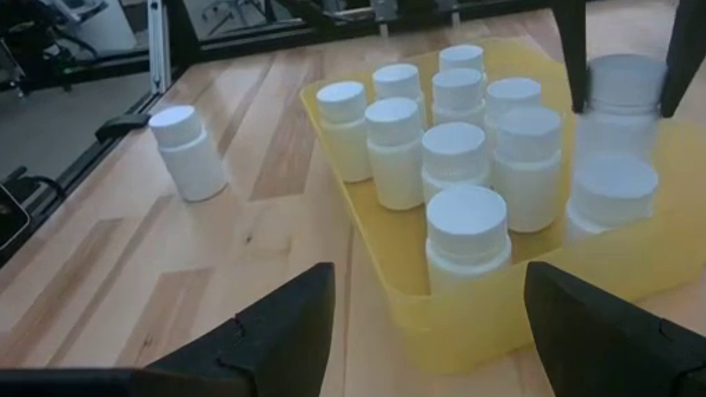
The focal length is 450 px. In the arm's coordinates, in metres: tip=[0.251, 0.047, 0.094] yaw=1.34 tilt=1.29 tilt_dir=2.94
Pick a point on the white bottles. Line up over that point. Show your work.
White bottles: pixel (467, 231)
Spot straight below the gripper: below the image
Offset right in the image: about 0.018 m
Offset up in the image: about 0.068 m
Image right, in the arm's axes = (cos(yaw), sin(yaw)) = (cos(1.34), sin(1.34)) = (0.229, 0.973)
Image up, in the arm's axes = (-sin(yaw), cos(yaw)) = (-0.973, 0.229)
Move = offset right * image right + offset up * image up = 0.018 * (0.229, 0.973) + 0.068 * (-0.973, 0.229) = (-0.062, 0.033) m
Goal = tip + move = (0.251, 0.047) + (-0.062, 0.033) = (0.189, 0.080) m
Length of the move = sqrt((-0.062)^2 + 0.033^2) = 0.070 m
Lined up before moving (within 0.02 m)? 0.070 >= 0.02, so no
